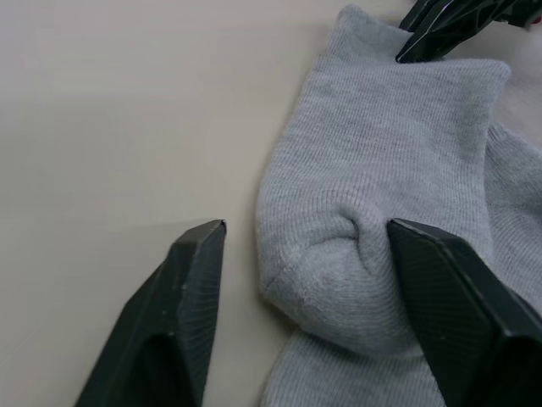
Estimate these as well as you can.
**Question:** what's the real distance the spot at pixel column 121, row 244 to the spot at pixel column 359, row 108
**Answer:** 9.9 cm

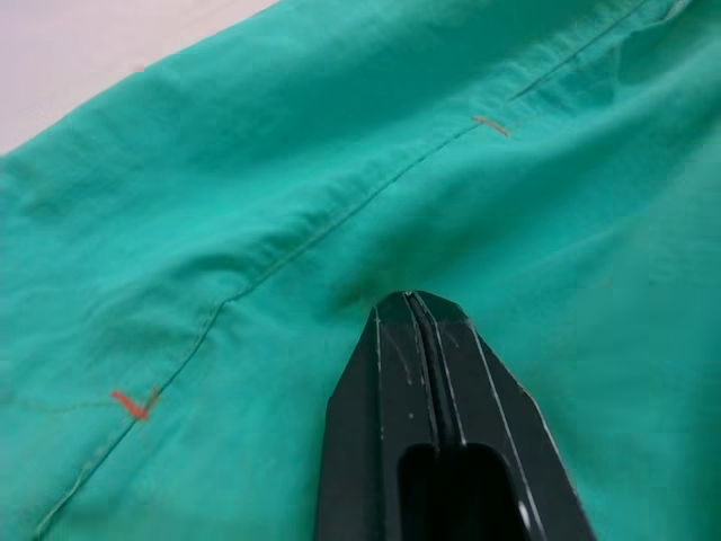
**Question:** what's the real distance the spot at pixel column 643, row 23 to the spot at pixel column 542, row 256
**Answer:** 8.0 cm

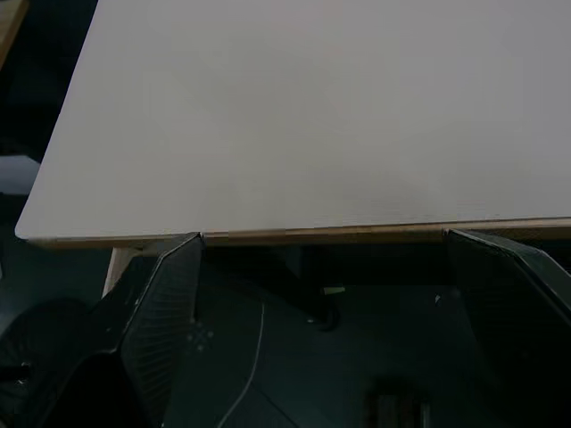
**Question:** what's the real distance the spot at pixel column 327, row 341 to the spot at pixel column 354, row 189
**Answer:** 75.4 cm

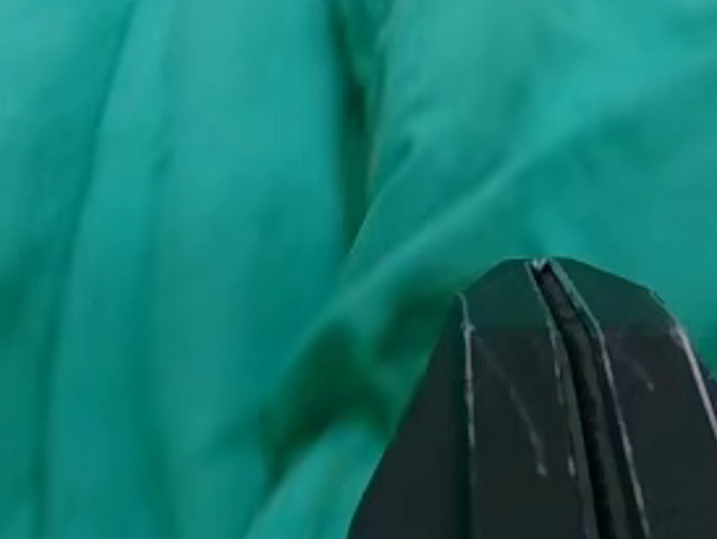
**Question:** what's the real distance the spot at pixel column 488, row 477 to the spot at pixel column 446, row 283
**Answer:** 3.6 cm

